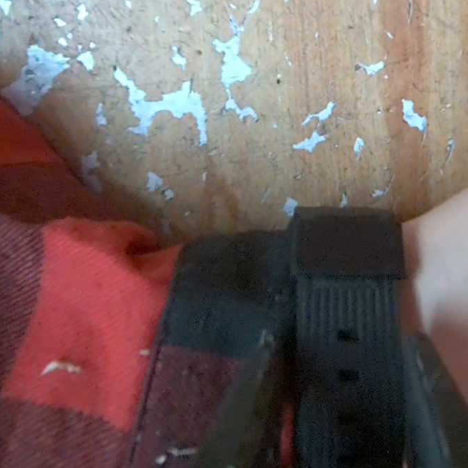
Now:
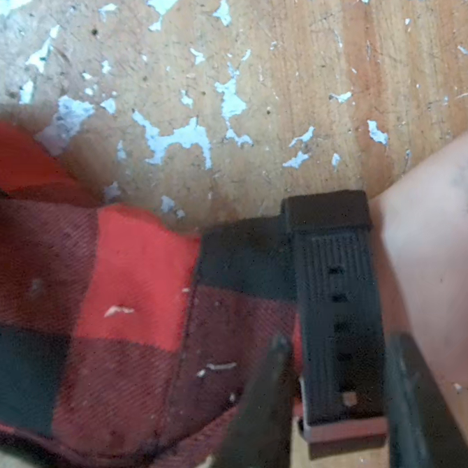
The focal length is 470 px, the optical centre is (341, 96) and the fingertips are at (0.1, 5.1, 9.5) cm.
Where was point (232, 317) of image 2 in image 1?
[207, 387]
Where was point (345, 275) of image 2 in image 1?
[360, 343]
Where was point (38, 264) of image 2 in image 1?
out of view
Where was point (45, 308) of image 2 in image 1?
out of view
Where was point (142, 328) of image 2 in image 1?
[89, 393]
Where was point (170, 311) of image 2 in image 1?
[125, 376]
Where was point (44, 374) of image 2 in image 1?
out of view
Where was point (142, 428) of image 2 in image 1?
out of view
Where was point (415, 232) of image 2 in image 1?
[462, 285]
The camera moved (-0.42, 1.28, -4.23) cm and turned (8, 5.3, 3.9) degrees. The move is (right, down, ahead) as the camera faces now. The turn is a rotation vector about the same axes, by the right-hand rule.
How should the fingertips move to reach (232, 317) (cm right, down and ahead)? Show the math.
In image 1: (207, 387)
Lens distortion: small
Without the rotation = (207, 387) rotated by (-8, -5.3, -3.9) degrees = (167, 511)
Parallax in y = 511 - 317 = 194 px
Pixels from centre = 511 - 96 = 415 px
Depth = (focal length · move down - pixels from centre · move ahead) / parallax = (470 · 1.28 - 415 · (-4.23)) / 194 = (601.6 - (-1755.45)) / 194 = 2357.05 / 194 = 12.1 cm
Right of the camera ≈ -2.8 cm
Down from the camera ≈ 5.4 cm
From the fingertips = (right, down, depth) - fingertips = (-2.8, 5.4, 12.1) - (0.1, 5.1, 9.5) = (-2.9, 0.3, 2.6) cm
If I closed now, would that point be between the fingertips? no
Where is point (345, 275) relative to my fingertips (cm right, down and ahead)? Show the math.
In image 1: (360, 343)
Lens distortion: small
Without the rotation = (360, 343) rotated by (-8, -5.3, -3.9) degrees = (337, 433)
Parallax in y = 433 - 275 = 158 px
Pixels from centre = 433 - 96 = 337 px
Depth = (focal length · move down - pixels from centre · move ahead) / parallax = (470 · 1.28 - 337 · (-4.23)) / 158 = (601.6 - (-1425.51)) / 158 = 2027.11 / 158 = 12.8 cm
Right of the camera ≈ 0.1 cm
Down from the camera ≈ 4.5 cm
From the fingertips = (right, down, depth) - fingertips = (0.1, 4.5, 12.8) - (0.1, 5.1, 9.5) = (0.0, -0.6, 3.3) cm
If I closed now, would that point be between the fingertips? no
